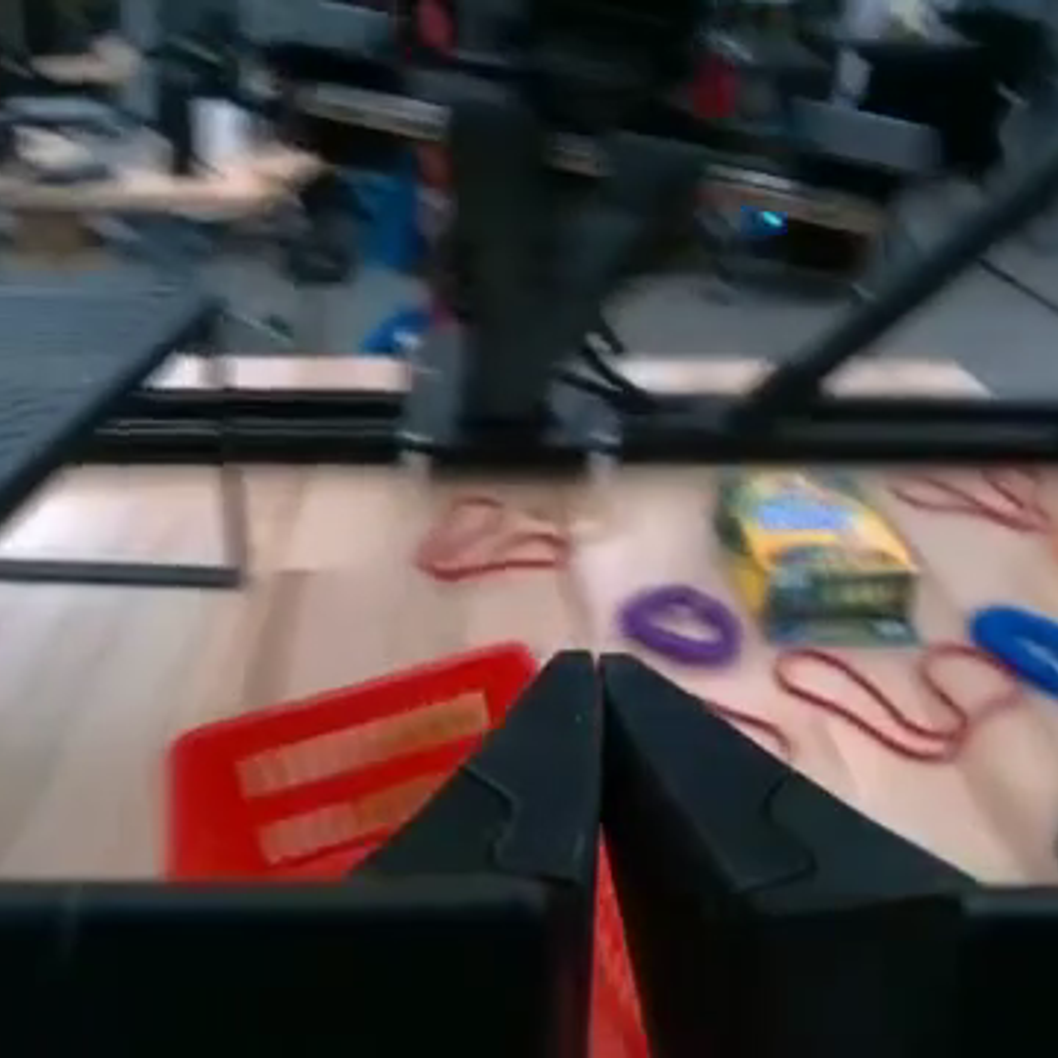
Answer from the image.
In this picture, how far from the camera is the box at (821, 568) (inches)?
The camera is 16.8in from the box at (821, 568).
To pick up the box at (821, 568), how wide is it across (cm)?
8.3cm, roughly.
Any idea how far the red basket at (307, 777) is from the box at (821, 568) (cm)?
I get 25.3cm.
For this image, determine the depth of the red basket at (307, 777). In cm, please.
About 27.9cm from the camera.
